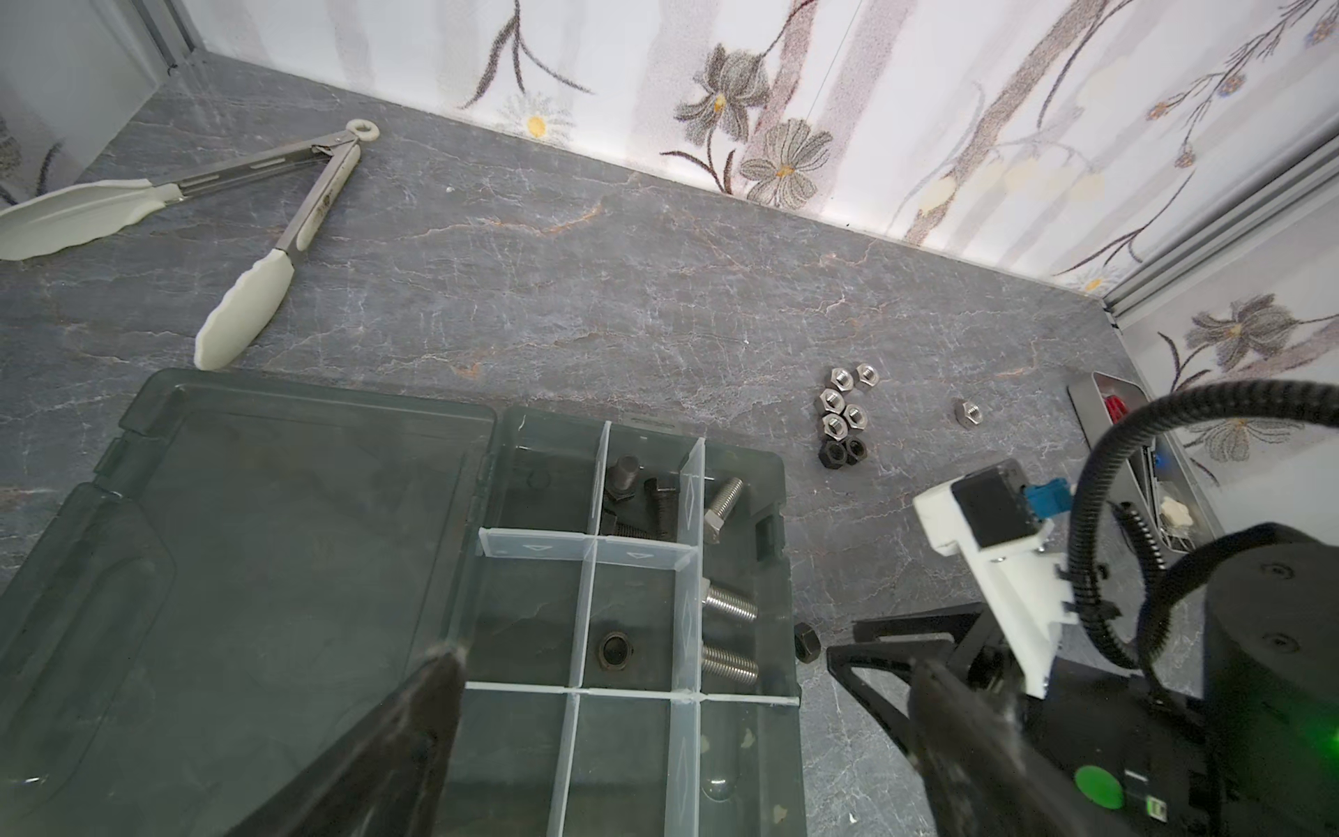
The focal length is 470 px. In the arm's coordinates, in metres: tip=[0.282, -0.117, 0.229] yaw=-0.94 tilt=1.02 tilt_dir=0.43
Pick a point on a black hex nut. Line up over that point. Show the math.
Black hex nut: pixel (858, 451)
Where the gripper would land: (576, 694)
Error right in the image ≈ 0.238 m
Error up in the image ≈ 0.179 m
Image right, in the arm's axes = (cos(yaw), sin(yaw)) = (cos(-0.94), sin(-0.94)) = (0.590, -0.808)
Image up, in the arm's axes = (-sin(yaw), cos(yaw)) = (0.808, 0.590)
Move = error right × image right + error up × image up = 0.238 × (0.590, -0.808) + 0.179 × (0.808, 0.590) = (0.285, -0.087) m
Goal = tip + move = (0.282, -0.117) + (0.285, -0.087) = (0.567, -0.204) m
Length of the move = √(0.285² + (-0.087)²) = 0.298 m
Lined up already (within 0.02 m)? 0.298 ≥ 0.02, so no
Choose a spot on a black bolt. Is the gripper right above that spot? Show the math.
Black bolt: pixel (662, 495)
Where the gripper would land: (576, 694)
Error right in the image ≈ 0.053 m
Error up in the image ≈ 0.116 m
Image right, in the arm's axes = (cos(yaw), sin(yaw)) = (cos(-0.94), sin(-0.94)) = (0.590, -0.808)
Image up, in the arm's axes = (-sin(yaw), cos(yaw)) = (0.808, 0.590)
Move = error right × image right + error up × image up = 0.053 × (0.590, -0.808) + 0.116 × (0.808, 0.590) = (0.125, 0.026) m
Goal = tip + move = (0.282, -0.117) + (0.125, 0.026) = (0.407, -0.091) m
Length of the move = √(0.125² + 0.026²) = 0.128 m
Lined up (within 0.02 m)? 0.128 ≥ 0.02, so no
